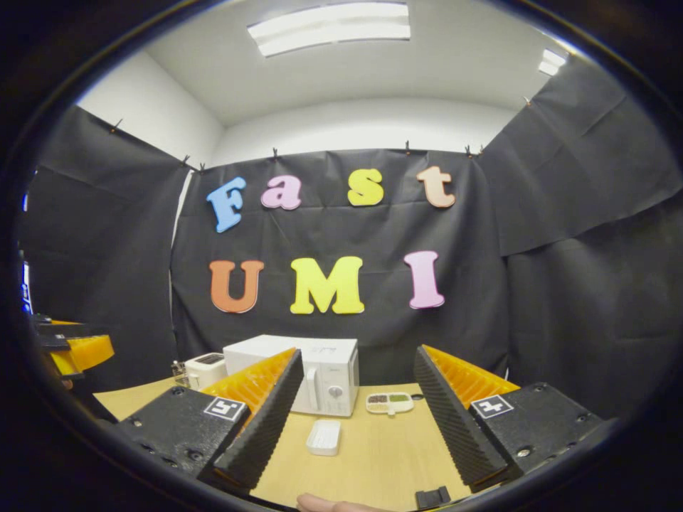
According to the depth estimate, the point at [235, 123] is 2.1m from the camera.
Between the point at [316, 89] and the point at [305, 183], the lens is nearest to the point at [305, 183].
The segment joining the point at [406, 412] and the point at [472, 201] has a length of 1.1m.
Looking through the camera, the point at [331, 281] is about 1.1m away.
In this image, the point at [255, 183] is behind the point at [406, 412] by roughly 0.7m.
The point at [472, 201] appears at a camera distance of 1.0m.
